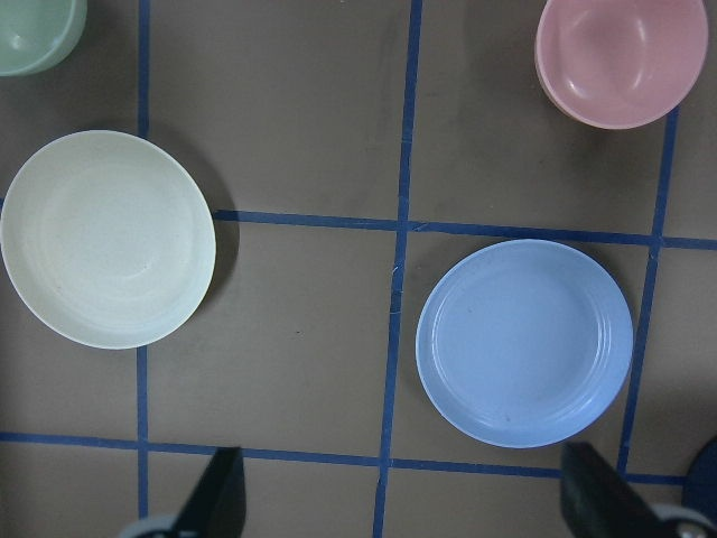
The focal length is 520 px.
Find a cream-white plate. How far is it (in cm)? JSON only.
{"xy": [109, 239], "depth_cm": 48.7}
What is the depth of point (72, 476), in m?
0.53
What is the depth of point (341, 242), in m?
0.49
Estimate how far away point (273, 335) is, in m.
0.51
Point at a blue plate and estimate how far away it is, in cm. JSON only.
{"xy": [525, 342], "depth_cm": 50.1}
